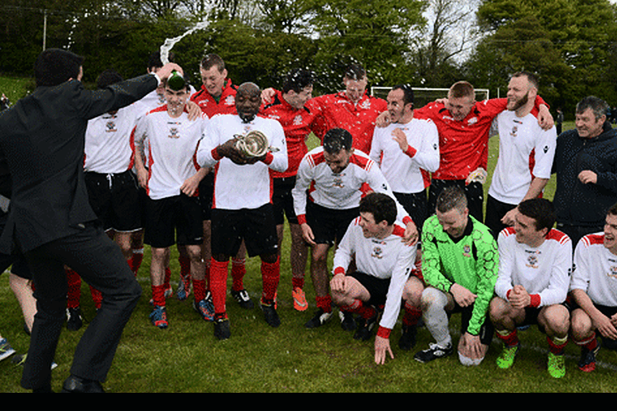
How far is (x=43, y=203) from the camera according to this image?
3360 mm

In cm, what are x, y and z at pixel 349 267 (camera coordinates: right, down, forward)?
(41, 62, 538)

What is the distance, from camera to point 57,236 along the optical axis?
3.36 metres

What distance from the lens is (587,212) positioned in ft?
16.2

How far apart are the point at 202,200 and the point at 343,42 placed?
35354 millimetres

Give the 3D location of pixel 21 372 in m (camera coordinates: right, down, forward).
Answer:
(-2.28, 1.32, 4.31)

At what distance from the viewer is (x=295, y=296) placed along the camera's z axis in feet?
19.0

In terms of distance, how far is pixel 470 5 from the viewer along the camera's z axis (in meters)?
47.0

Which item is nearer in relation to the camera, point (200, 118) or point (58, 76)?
point (58, 76)

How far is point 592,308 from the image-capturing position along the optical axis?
4243 millimetres

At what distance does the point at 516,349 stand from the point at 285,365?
1993 mm

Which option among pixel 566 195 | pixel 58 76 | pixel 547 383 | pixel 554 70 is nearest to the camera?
pixel 58 76

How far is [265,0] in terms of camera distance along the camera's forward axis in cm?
4176

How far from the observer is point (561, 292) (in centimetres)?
427

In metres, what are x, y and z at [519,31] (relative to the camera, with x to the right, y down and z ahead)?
(18.67, -15.39, 46.74)

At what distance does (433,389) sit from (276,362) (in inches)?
51.0

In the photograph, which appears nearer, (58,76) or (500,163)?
(58,76)

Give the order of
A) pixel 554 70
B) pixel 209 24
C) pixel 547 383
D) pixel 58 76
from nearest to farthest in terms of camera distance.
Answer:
pixel 58 76 < pixel 547 383 < pixel 209 24 < pixel 554 70

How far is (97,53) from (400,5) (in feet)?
75.0

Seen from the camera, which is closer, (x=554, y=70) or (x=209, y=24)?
(x=209, y=24)

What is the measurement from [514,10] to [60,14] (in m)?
40.5

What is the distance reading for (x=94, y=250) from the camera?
3497 mm

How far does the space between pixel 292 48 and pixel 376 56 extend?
617 centimetres
